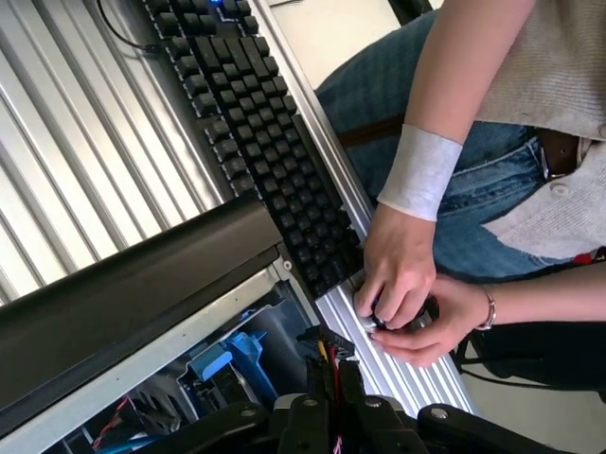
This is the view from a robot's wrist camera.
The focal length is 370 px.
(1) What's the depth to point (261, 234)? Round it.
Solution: 19 centimetres
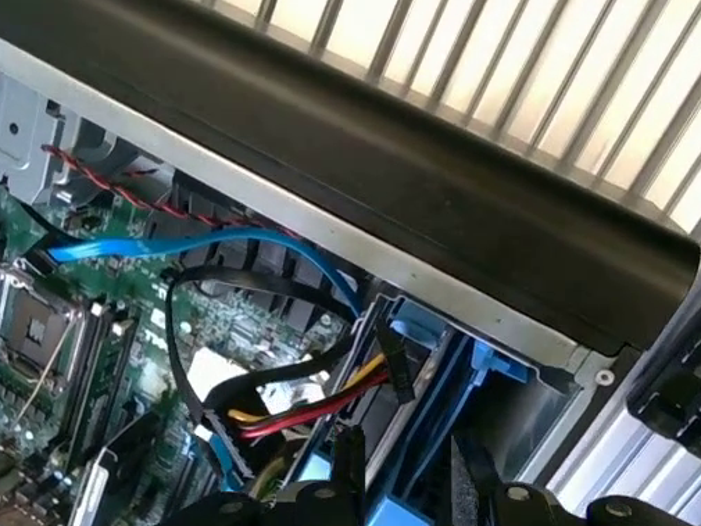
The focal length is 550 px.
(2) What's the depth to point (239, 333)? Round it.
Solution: 38 centimetres
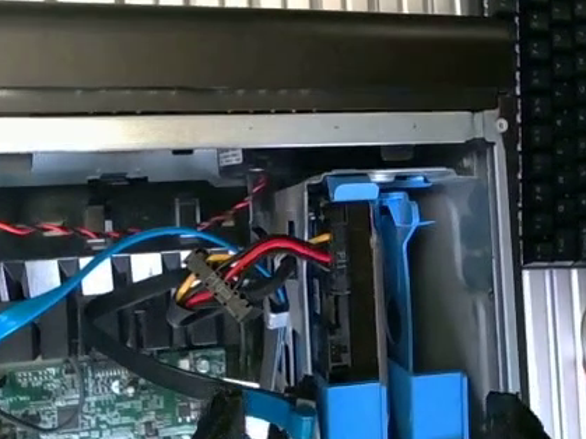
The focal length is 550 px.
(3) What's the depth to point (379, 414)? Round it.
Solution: 20 centimetres
